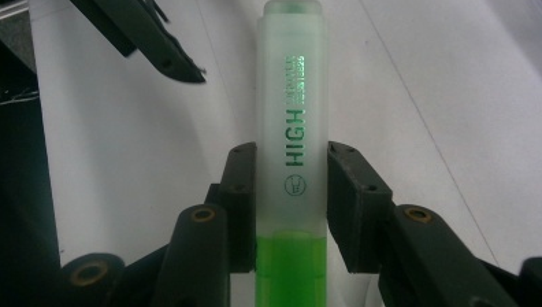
How far back from the lens is the surface at x=322, y=191? I need it in centimeters. Just the number.
8.6
How far back from the lens is the surface at x=359, y=236? I need it in centimeters. Just the number.
7.2
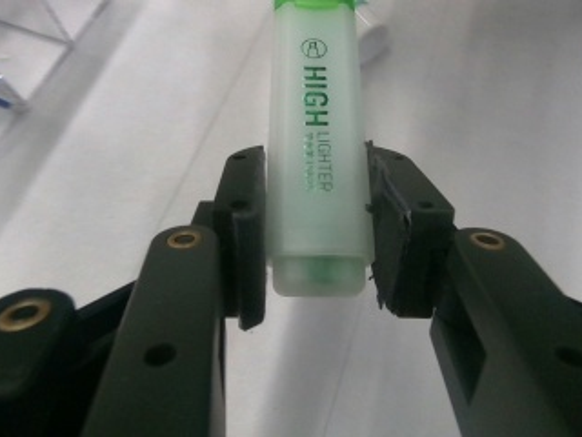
How far back from the lens is the surface at x=302, y=159? I need it in centimeters. Just the number.
8.4
How far back from the lens is the surface at x=93, y=325? I need it in centimeters. Just the number.
7.0
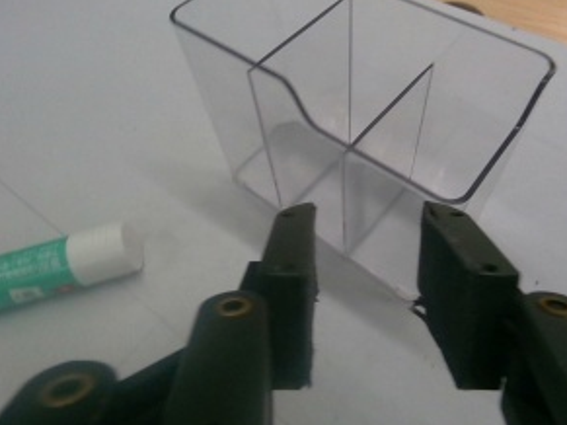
How far back from the lens is the surface at x=324, y=379? I need it in centimeters. Just the number.
18.2
How far back from the lens is the surface at x=260, y=392? I need it in centimeters. Just the number.
5.4
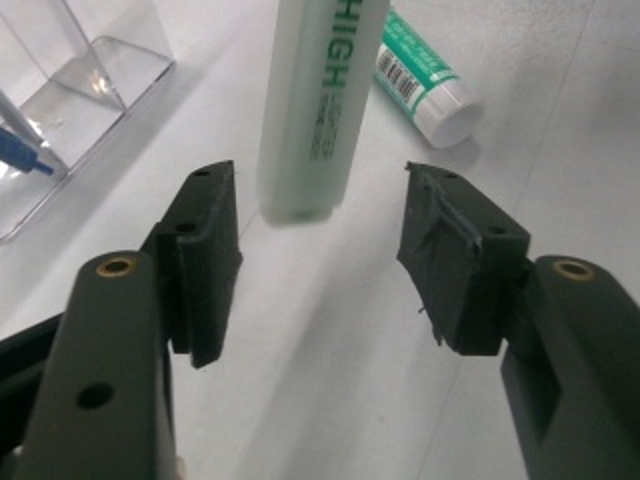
How far back from the lens is the surface at x=471, y=145? I need it in centimeters. Just the number.
19.0
How far back from the lens is the surface at x=263, y=293? I need it in centimeters. Just the number.
16.1
